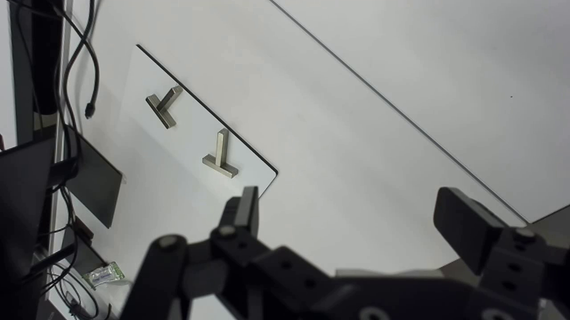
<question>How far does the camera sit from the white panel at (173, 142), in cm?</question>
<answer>It's roughly 58.7 cm from the lens.</answer>
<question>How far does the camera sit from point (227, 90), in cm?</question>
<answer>It's roughly 47.2 cm from the lens.</answer>
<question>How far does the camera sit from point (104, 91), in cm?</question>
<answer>It's roughly 63.5 cm from the lens.</answer>
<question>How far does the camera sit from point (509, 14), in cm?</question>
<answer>It's roughly 27.2 cm from the lens.</answer>
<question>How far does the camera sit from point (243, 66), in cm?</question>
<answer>It's roughly 44.1 cm from the lens.</answer>
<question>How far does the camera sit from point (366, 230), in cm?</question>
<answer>It's roughly 44.8 cm from the lens.</answer>
